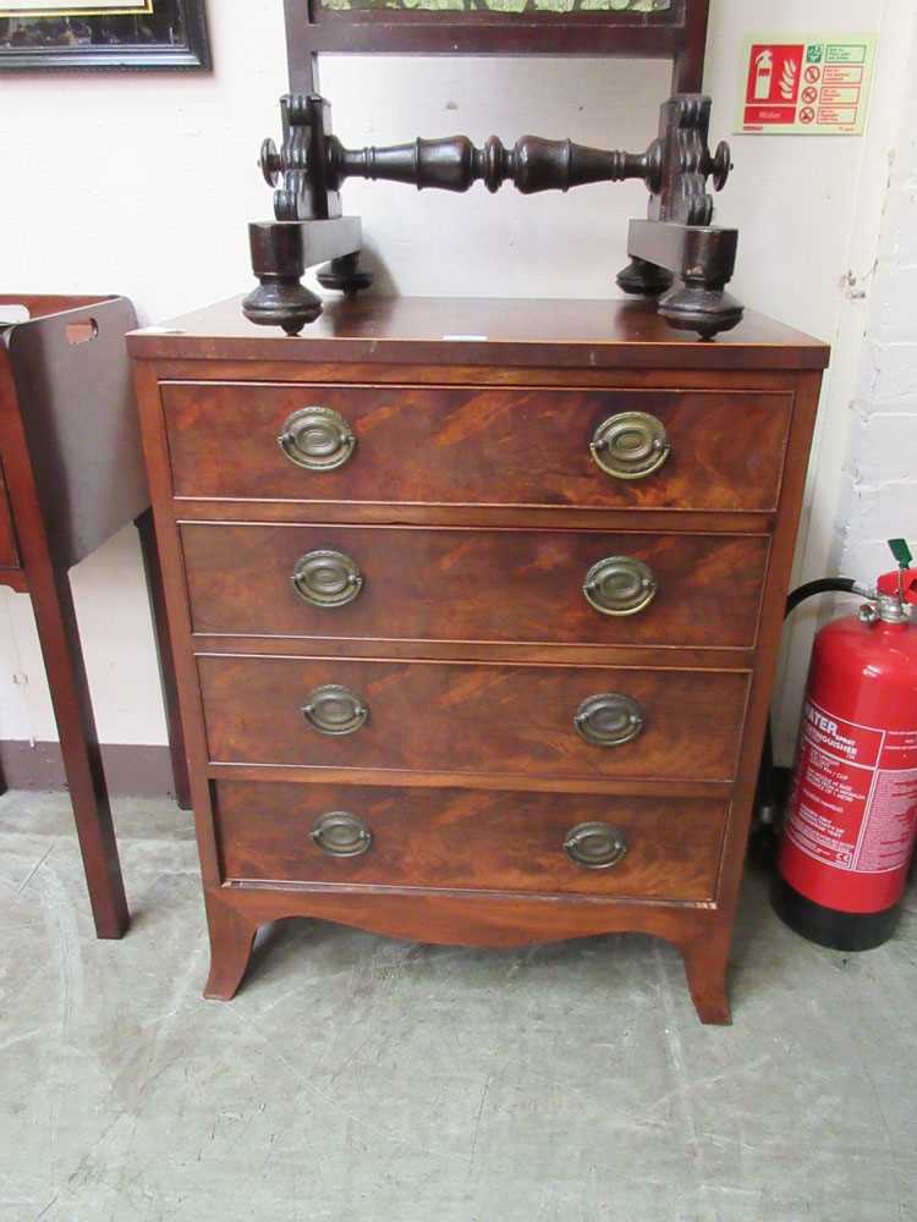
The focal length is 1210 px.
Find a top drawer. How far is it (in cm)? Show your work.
Pixel: (479, 446)
Edge pixels: (171, 436), (783, 451)
Apparent size = √((783 - 171)² + (451 - 436)²) = 612 px
Physical size ≈ 61.2 cm
Distance from the camera = focal length × physical size / apparent size = 1210 × 61.2 / 612 = 121.0 cm
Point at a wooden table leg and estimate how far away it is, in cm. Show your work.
Pixel: (81, 749)
Edge pixels: (48, 566), (114, 936)
Apparent size = √((114 - 48)² + (936 - 566)²) = 376 px
Physical size ≈ 46.9 cm
Distance from the camera = focal length × physical size / apparent size = 1210 × 46.9 / 376 = 150.9 cm
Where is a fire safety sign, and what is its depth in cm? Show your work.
Pixel: (807, 86)
Edge pixels: (742, 98), (872, 73)
Apparent size = √((872 - 742)² + (98 - 73)²) = 132 px
Physical size ≈ 16.2 cm
Distance from the camera = focal length × physical size / apparent size = 1210 × 16.2 / 132 = 148.5 cm
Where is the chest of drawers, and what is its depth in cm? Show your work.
Pixel: (476, 612)
Edge pixels: (432, 304), (520, 940)
Apparent size = √((520 - 432)² + (940 - 304)²) = 642 px
Physical size ≈ 68.0 cm
Distance from the camera = focal length × physical size / apparent size = 1210 × 68.0 / 642 = 128.2 cm
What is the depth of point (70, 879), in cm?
171.2
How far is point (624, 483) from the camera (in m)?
1.219
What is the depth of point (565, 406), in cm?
119.3
